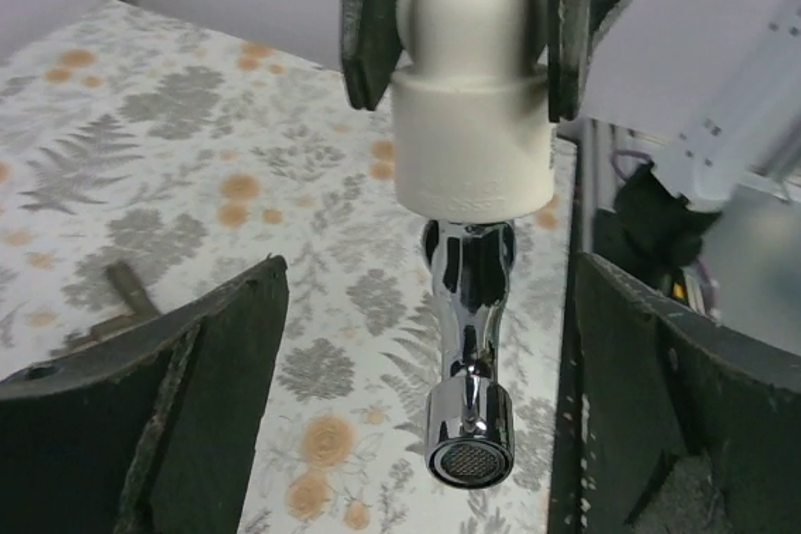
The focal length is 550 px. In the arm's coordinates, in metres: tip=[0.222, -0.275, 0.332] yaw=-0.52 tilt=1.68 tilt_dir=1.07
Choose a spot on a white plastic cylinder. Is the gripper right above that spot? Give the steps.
White plastic cylinder: at (474, 131)
Going straight down, the gripper lands at: (429, 270)
Gap right in the picture: about 0.001 m
Gap up in the picture: about -0.005 m (as if seen from straight overhead; perspective puts the point's pixel above the landing spot)
Picture right, in the arm's axes = (cos(yaw), sin(yaw)) = (cos(-0.52), sin(-0.52)) = (0.868, -0.497)
Picture up, in the arm's axes = (-sin(yaw), cos(yaw)) = (0.497, 0.868)
Move = gap right * picture right + gap up * picture up = 0.001 * (0.868, -0.497) + (-0.005) * (0.497, 0.868) = (-0.002, -0.005) m
Goal = tip + move = (0.222, -0.275) + (-0.002, -0.005) = (0.220, -0.280) m
Distance to move = sqrt((-0.002)^2 + (-0.005)^2) = 0.005 m
Lined up (within 0.02 m)? 0.005 < 0.02, so yes
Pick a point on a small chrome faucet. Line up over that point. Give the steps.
Small chrome faucet: at (471, 258)
Going straight down, the gripper lands at: (429, 270)
Gap right in the picture: about 0.008 m
Gap up in the picture: about -0.008 m (as if seen from straight overhead; perspective puts the point's pixel above the landing spot)
Picture right, in the arm's axes = (cos(yaw), sin(yaw)) = (cos(-0.52), sin(-0.52)) = (0.868, -0.497)
Picture up, in the arm's axes = (-sin(yaw), cos(yaw)) = (0.497, 0.868)
Move = gap right * picture right + gap up * picture up = 0.008 * (0.868, -0.497) + (-0.008) * (0.497, 0.868) = (0.003, -0.011) m
Goal = tip + move = (0.222, -0.275) + (0.003, -0.011) = (0.225, -0.286) m
Distance to move = sqrt(0.003^2 + (-0.011)^2) = 0.011 m
Lined up before moving (within 0.02 m)? 0.011 < 0.02, so yes
